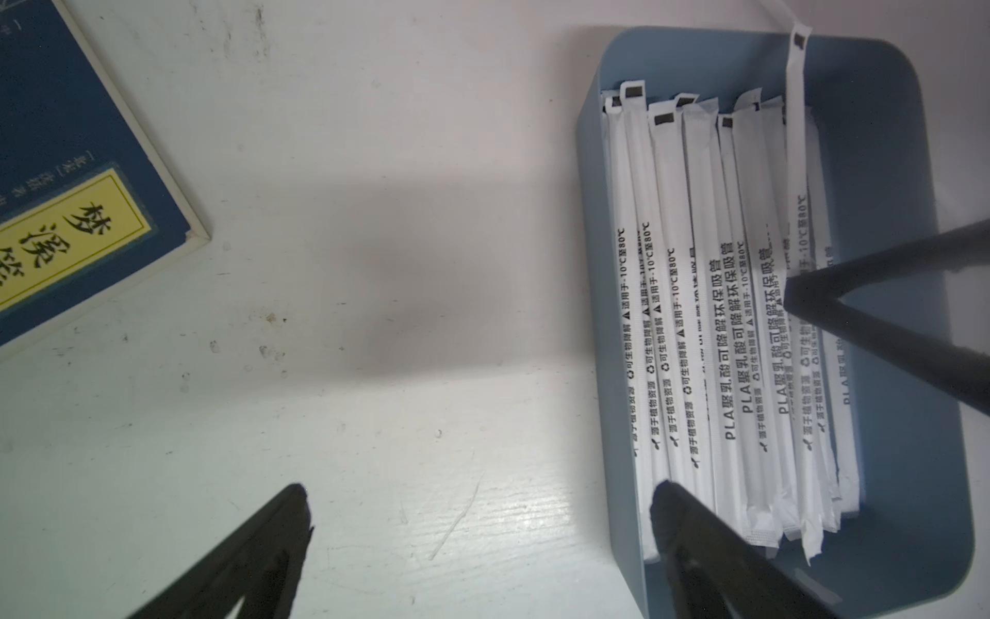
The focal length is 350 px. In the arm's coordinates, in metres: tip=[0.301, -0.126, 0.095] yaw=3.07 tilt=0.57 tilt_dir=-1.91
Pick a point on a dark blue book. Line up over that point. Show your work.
Dark blue book: pixel (80, 161)
Spot straight below the gripper: (463, 422)
Offset right in the picture ≈ -0.169 m
Offset up in the picture ≈ 0.113 m
Picture right, in the arm's axes = (cos(yaw), sin(yaw)) = (cos(3.07), sin(3.07)) = (-0.997, 0.072)
Picture up, in the arm's axes = (-sin(yaw), cos(yaw)) = (-0.072, -0.997)
Move = offset right × picture right + offset up × picture up = -0.169 × (-0.997, 0.072) + 0.113 × (-0.072, -0.997) = (0.160, -0.125) m
Goal = tip + move = (0.301, -0.126) + (0.160, -0.125) = (0.461, -0.251) m
Length of the move = √(0.160² + (-0.125)²) = 0.203 m
Lined up before the move (within 0.02 m)? 0.203 ≥ 0.02, so no
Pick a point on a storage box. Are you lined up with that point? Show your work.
Storage box: pixel (883, 161)
Spot straight below the gripper: (463, 422)
Offset right in the picture ≈ 0.242 m
Offset up in the picture ≈ 0.137 m
Picture right, in the arm's axes = (cos(yaw), sin(yaw)) = (cos(3.07), sin(3.07)) = (-0.997, 0.072)
Picture up, in the arm's axes = (-sin(yaw), cos(yaw)) = (-0.072, -0.997)
Move = offset right × picture right + offset up × picture up = 0.242 × (-0.997, 0.072) + 0.137 × (-0.072, -0.997) = (-0.251, -0.119) m
Goal = tip + move = (0.301, -0.126) + (-0.251, -0.119) = (0.050, -0.245) m
Length of the move = √((-0.251)² + (-0.119)²) = 0.278 m
Lined up (within 0.02 m)? 0.278 ≥ 0.02, so no
